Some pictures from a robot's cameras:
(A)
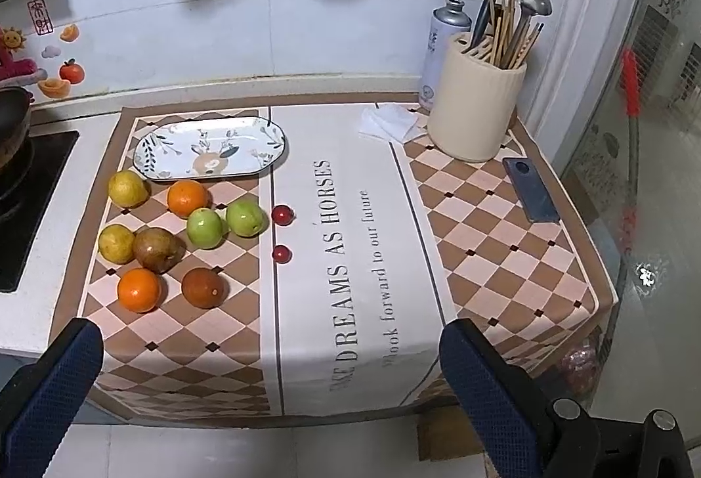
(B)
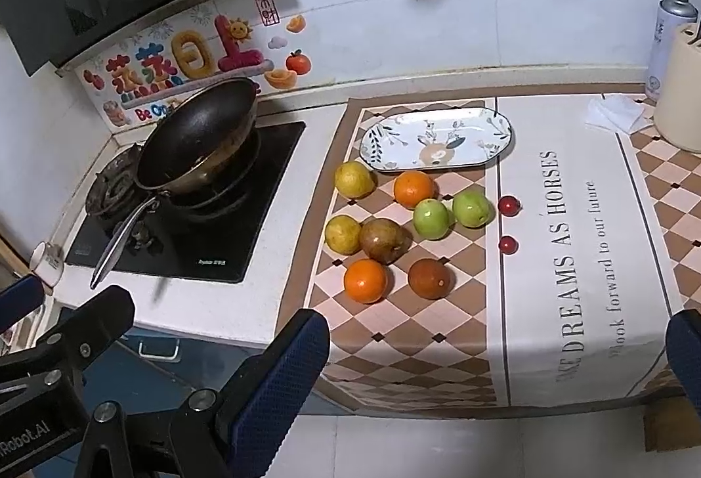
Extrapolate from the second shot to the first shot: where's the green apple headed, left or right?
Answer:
Left
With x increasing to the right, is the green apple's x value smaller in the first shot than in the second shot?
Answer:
Yes
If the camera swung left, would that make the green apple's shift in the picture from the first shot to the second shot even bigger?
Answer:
Yes
